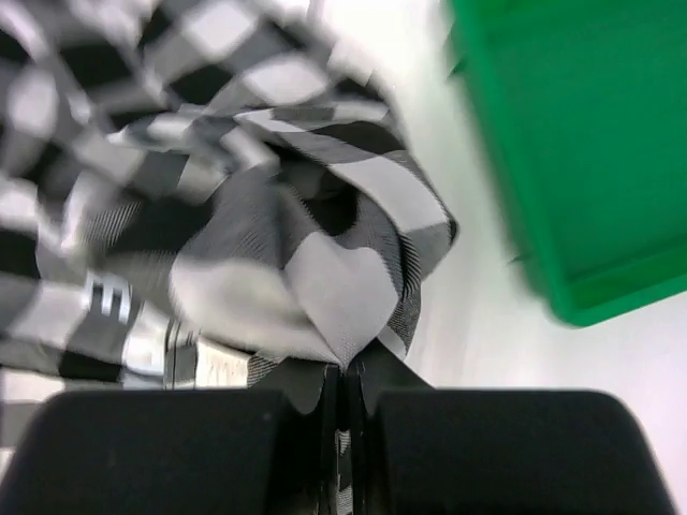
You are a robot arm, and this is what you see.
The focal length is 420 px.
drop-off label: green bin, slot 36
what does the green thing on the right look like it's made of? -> Plastic
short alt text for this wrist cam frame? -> Gripper pinching checkered cloth beside green bin
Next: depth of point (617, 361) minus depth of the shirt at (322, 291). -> 0.232 metres
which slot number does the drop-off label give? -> The label gives slot 36.
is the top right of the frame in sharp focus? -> No, it's blurry
